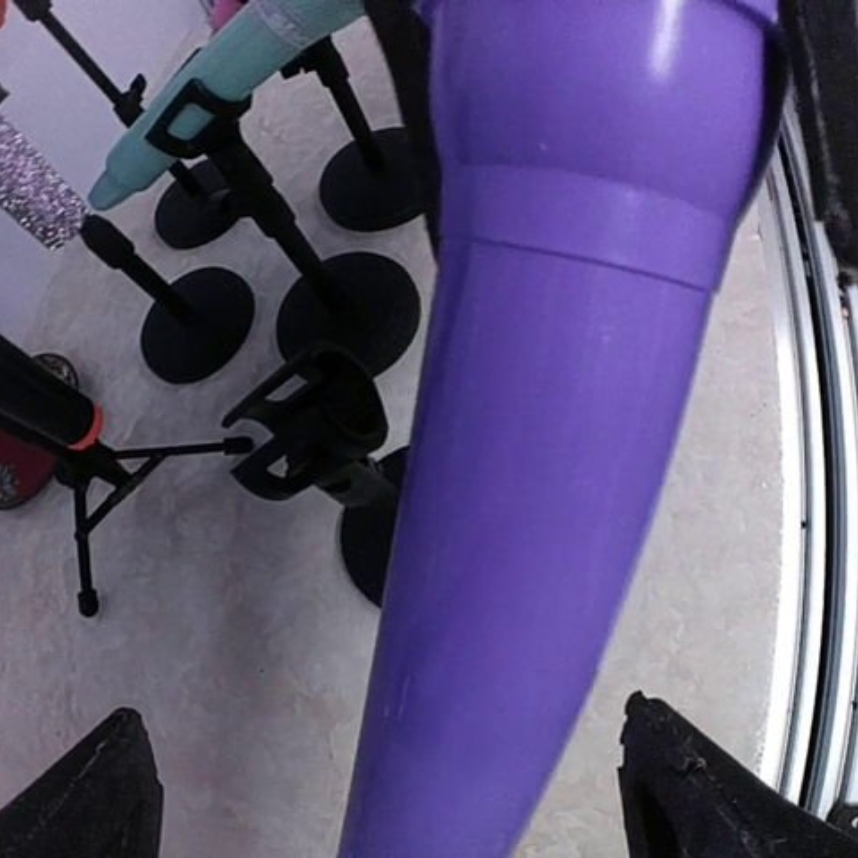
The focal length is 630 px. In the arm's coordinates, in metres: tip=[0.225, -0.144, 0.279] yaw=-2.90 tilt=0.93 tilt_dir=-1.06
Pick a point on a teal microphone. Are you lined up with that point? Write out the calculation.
Teal microphone: at (269, 34)
Where the gripper would land if it went straight down: (388, 742)
Offset right in the image: about -0.054 m
Offset up in the image: about 0.262 m
Image right, in the arm's axes = (cos(yaw), sin(yaw)) = (cos(-2.90), sin(-2.90)) = (-0.971, -0.239)
Image up, in the arm's axes = (-sin(yaw), cos(yaw)) = (0.239, -0.971)
Move = offset right * image right + offset up * image up = -0.054 * (-0.971, -0.239) + 0.262 * (0.239, -0.971) = (0.115, -0.241) m
Target = tip + move = (0.225, -0.144) + (0.115, -0.241) = (0.340, -0.385) m
Length of the move = sqrt(0.115^2 + (-0.241)^2) = 0.267 m
Lined up (within 0.02 m)? 0.267 >= 0.02, so no
